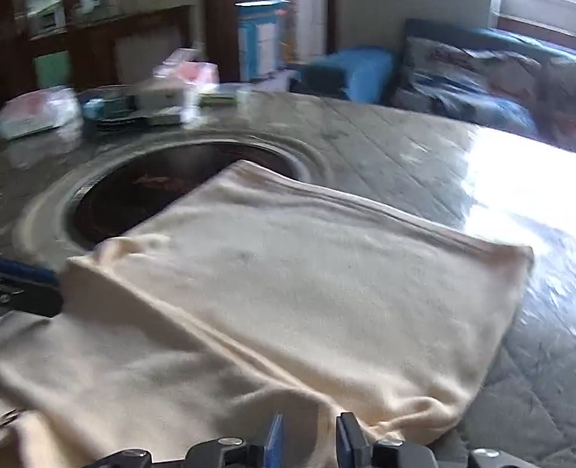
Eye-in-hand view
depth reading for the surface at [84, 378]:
8.5 in
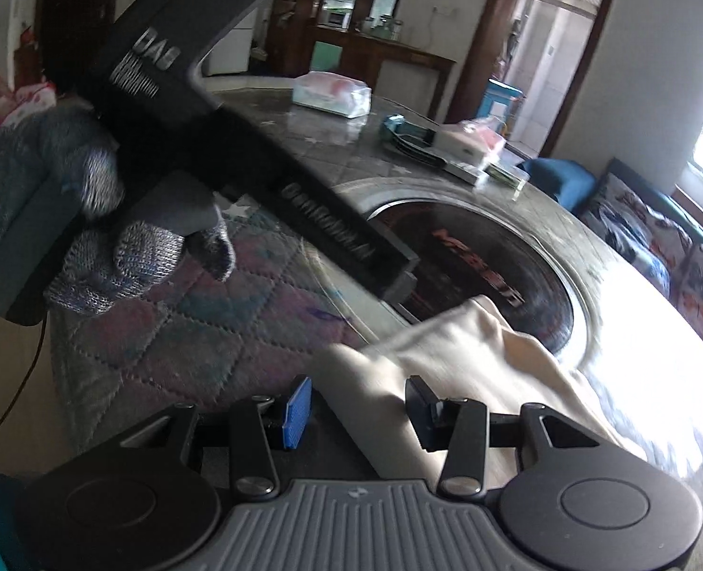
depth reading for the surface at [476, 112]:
98.7 in
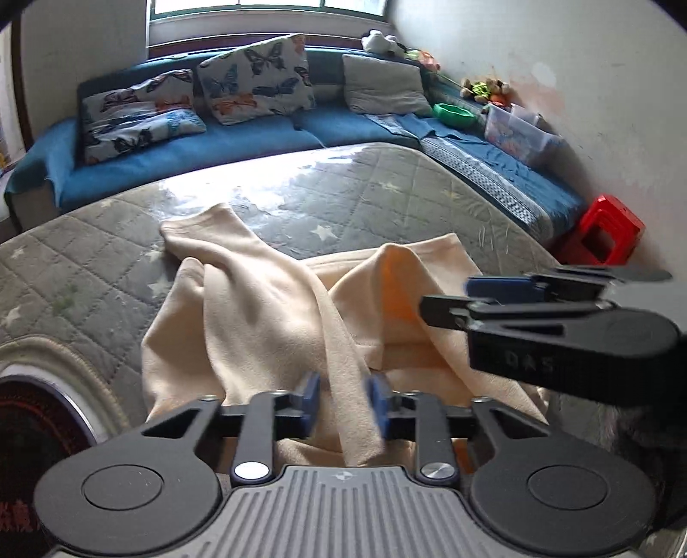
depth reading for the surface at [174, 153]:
43.3 in
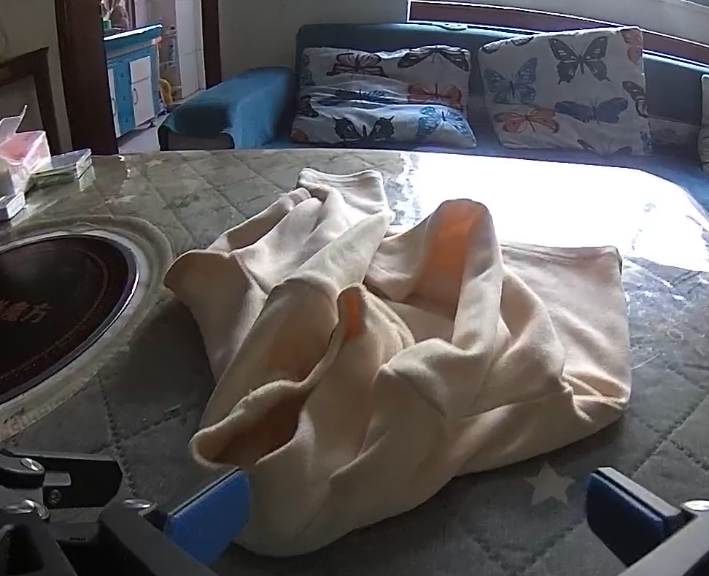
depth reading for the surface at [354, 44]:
78.0 in
